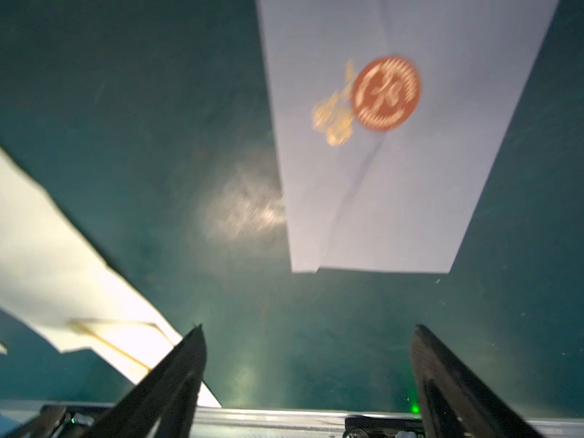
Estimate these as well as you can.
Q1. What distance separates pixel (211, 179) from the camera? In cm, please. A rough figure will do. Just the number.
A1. 15

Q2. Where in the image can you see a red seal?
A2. (386, 93)

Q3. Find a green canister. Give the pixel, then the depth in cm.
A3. No green canister visible.

